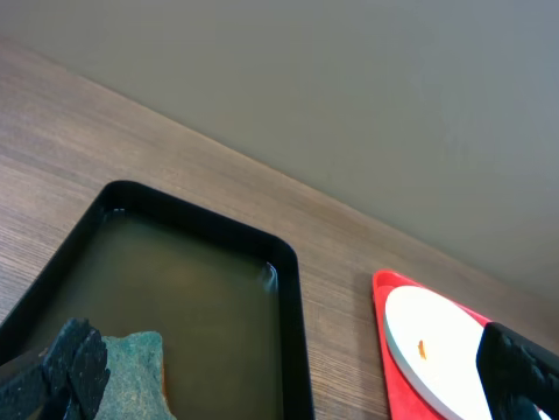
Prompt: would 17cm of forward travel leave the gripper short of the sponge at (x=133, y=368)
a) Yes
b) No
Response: b)

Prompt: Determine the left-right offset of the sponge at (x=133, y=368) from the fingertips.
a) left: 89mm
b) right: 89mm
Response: a)

